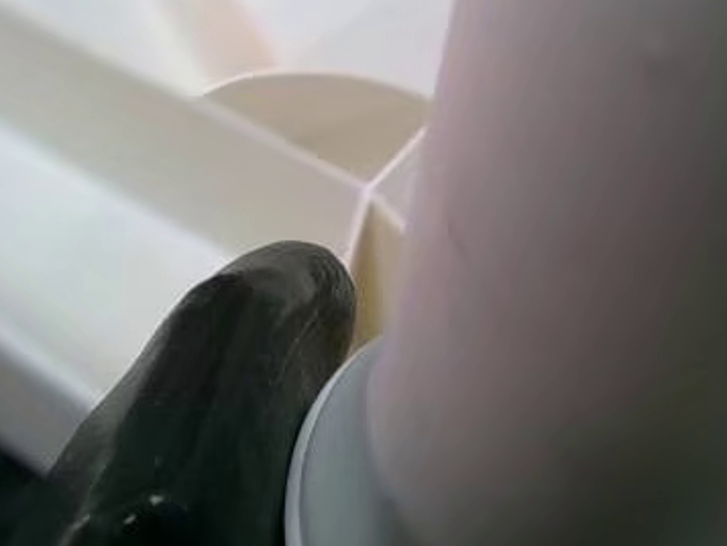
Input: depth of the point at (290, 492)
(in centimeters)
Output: 6.8
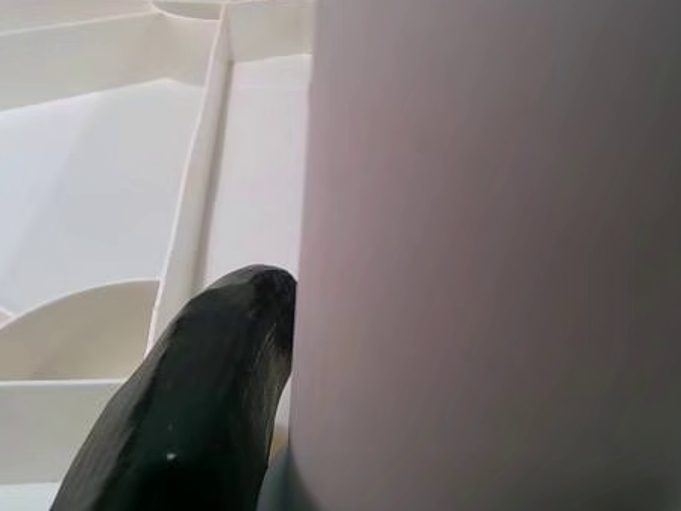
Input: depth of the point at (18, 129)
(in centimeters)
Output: 27.1
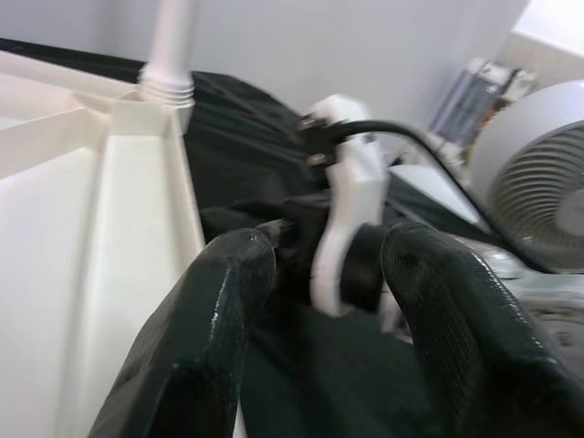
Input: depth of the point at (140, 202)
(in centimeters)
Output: 24.3
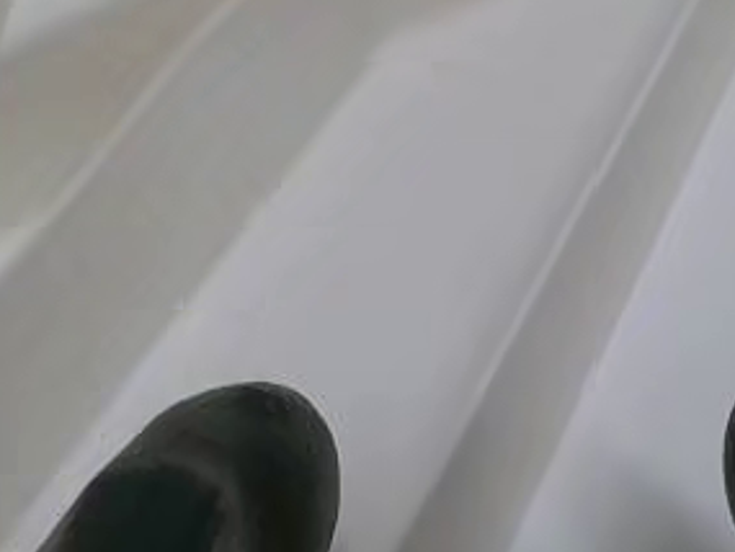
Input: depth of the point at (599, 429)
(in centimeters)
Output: 14.6
